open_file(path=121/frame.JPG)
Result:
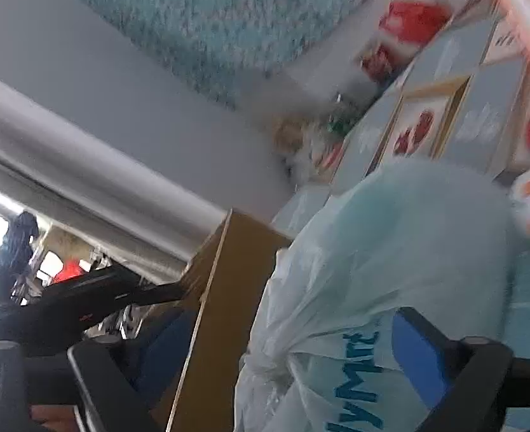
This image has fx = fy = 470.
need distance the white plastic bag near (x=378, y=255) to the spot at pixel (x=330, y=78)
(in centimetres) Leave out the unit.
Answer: 185.2
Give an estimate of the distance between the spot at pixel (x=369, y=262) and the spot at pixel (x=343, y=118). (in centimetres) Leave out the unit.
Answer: 172.9
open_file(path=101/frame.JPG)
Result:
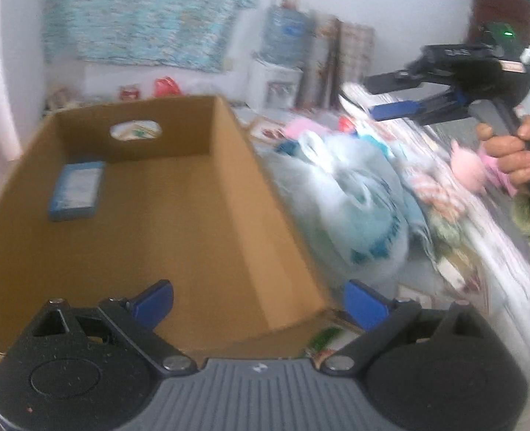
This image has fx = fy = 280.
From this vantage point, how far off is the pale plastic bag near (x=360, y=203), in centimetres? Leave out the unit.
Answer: 29.6
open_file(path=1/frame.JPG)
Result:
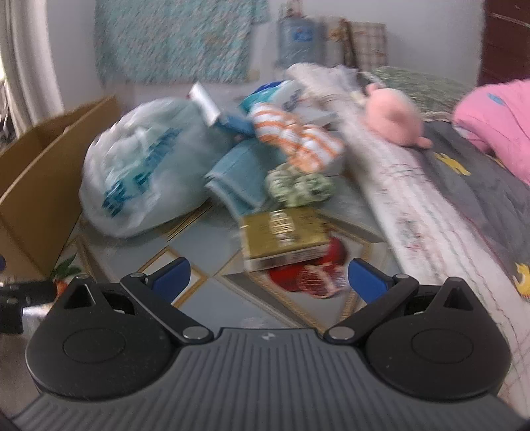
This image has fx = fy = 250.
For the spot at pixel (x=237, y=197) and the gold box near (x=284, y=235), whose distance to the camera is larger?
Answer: spot at pixel (x=237, y=197)
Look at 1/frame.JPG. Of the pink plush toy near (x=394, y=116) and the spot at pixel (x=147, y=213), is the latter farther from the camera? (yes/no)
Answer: no
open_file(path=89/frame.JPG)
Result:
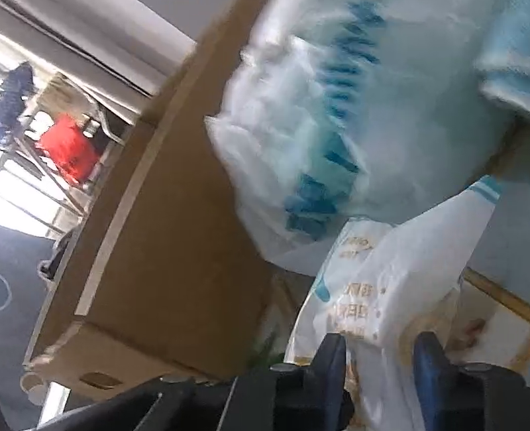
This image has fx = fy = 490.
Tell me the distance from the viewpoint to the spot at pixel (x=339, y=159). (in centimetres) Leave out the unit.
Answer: 24.1
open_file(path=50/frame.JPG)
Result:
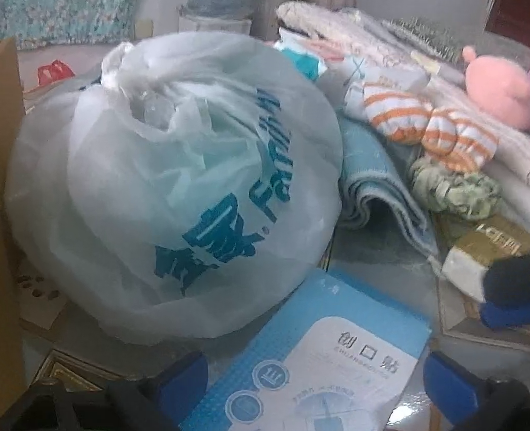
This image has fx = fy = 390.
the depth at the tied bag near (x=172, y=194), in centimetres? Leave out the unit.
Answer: 16.3
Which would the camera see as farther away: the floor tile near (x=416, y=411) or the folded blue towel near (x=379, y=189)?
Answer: folded blue towel
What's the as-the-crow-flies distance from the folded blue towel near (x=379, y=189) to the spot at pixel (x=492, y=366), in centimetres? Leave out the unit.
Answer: 12.9
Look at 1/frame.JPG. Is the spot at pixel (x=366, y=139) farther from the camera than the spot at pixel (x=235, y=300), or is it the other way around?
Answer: spot at pixel (x=366, y=139)
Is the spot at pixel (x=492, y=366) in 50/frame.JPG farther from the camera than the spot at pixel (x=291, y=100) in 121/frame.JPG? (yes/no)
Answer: no
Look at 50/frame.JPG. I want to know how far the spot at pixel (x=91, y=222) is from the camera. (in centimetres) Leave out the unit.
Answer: 15.9
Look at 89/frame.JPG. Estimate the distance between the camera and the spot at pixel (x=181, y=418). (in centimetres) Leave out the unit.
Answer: 8.2
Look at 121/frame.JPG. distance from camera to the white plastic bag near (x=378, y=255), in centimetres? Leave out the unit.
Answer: 25.1
